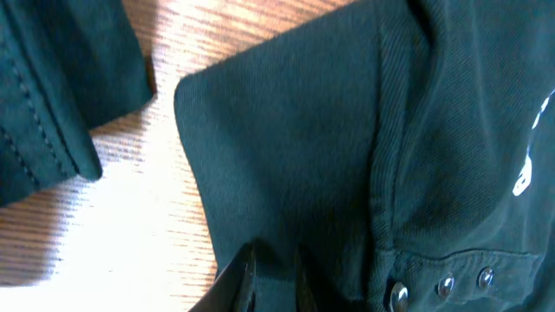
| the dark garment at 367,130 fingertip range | 5.1 centimeters. |
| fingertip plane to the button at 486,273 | 2.3 centimeters. |
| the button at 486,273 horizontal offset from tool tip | Right 10.0 centimeters. |
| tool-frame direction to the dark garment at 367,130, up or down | Up. |
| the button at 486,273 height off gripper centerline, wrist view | Down 3.5 centimeters. |
